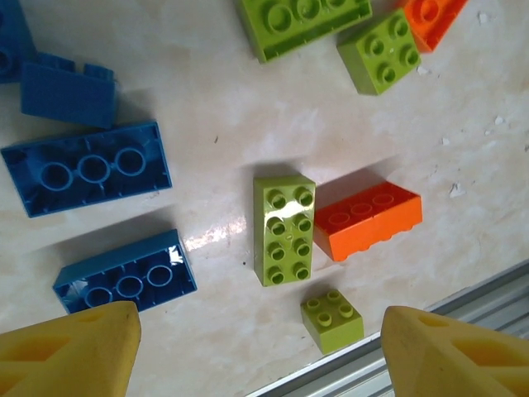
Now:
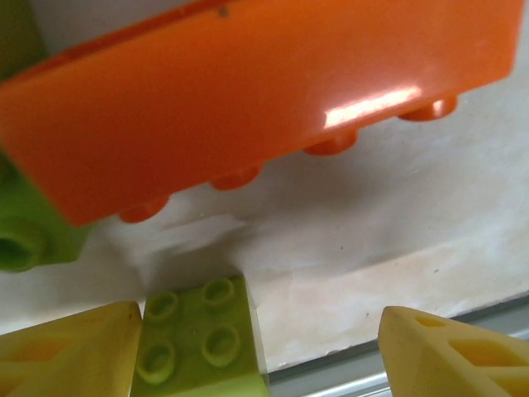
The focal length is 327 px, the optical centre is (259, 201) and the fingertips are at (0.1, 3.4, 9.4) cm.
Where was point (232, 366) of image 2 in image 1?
[352, 316]
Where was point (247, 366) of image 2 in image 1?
[358, 315]
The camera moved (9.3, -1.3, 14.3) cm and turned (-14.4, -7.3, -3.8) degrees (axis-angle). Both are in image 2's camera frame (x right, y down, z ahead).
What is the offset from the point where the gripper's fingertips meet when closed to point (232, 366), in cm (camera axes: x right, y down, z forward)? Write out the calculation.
Match in image 1: (352, 316)
Lens distortion: small
Corrected for the turn = (352, 316) rotated by (14.4, 7.3, 3.8) degrees = (387, 239)
Parallax in x = 387 − 232 = 155 px
Pixels from centre = 387 − 259 = 128 px
Depth = (focal length × move right − pixels from centre × move ahead) ÷ parallax = (327 × 9.3 − 128 × 14.3) ÷ 155 = (3041.1 − 1830.4) ÷ 155 = 1210.7 ÷ 155 = 7.8 cm
Right of the camera = (x − centre x) × depth ÷ focal length = (232 − 259) × 7.8 ÷ 327 = -0.6 cm
Down from the camera = (y − centre y) × depth ÷ focal length = (366 − 201) × 7.8 ÷ 327 = 3.9 cm
From the fingertips = (right, down, depth) − fingertips = (-0.6, 3.9, 7.8) − (0.1, 3.4, 9.4) = (-0.7, 0.5, -1.6) cm
Between the fingers? yes
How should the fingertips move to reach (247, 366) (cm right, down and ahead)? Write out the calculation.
Match in image 1: (358, 315)
Lens distortion: small
Corrected for the turn = (358, 315) rotated by (14.4, 7.3, 3.8) degrees = (393, 239)
Parallax in x = 393 − 247 = 146 px
Pixels from centre = 393 − 259 = 134 px
Depth = (focal length × move right − pixels from centre × move ahead) ÷ parallax = (327 × 9.3 − 134 × 14.3) ÷ 146 = (3041.1 − 1916.2) ÷ 146 = 1124.9 ÷ 146 = 7.7 cm
Right of the camera = (x − centre x) × depth ÷ focal length = (247 − 259) × 7.7 ÷ 327 = -0.3 cm
Down from the camera = (y − centre y) × depth ÷ focal length = (366 − 201) × 7.7 ÷ 327 = 3.9 cm
From the fingertips = (right, down, depth) − fingertips = (-0.3, 3.9, 7.7) − (0.1, 3.4, 9.4) = (-0.4, 0.5, -1.7) cm
Between the fingers? yes
